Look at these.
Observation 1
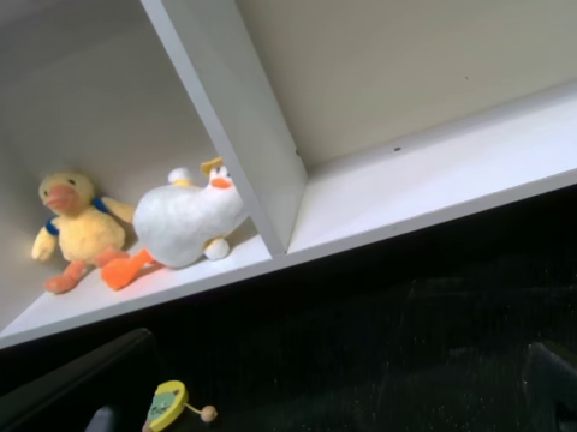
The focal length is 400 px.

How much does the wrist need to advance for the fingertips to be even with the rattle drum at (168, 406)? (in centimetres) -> 13.6 centimeters
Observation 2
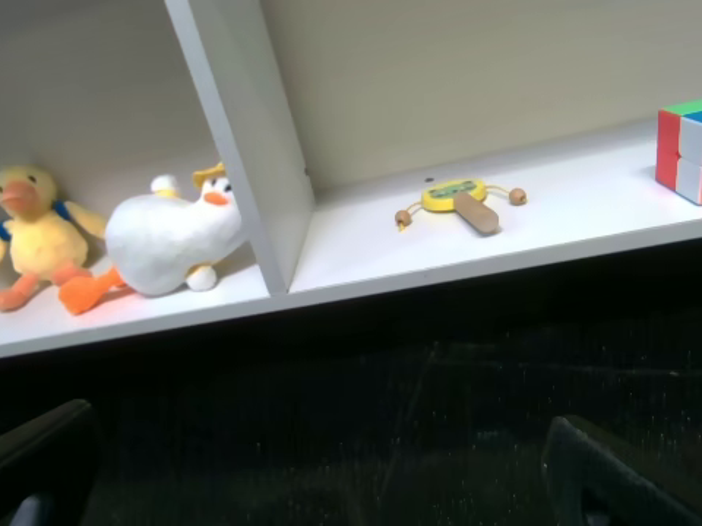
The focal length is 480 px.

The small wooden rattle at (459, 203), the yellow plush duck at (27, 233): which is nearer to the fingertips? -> The small wooden rattle
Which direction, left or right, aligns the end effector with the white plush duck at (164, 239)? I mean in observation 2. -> Left
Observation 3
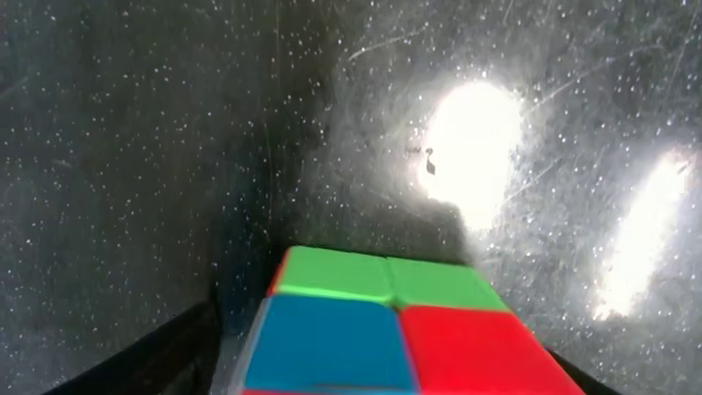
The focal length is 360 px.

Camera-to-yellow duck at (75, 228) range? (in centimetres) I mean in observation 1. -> 42.3 centimeters
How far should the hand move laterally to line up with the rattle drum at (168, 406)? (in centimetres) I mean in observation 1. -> Left: 15.0 centimeters
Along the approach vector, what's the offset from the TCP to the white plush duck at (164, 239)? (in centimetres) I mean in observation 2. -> 23.2 centimeters
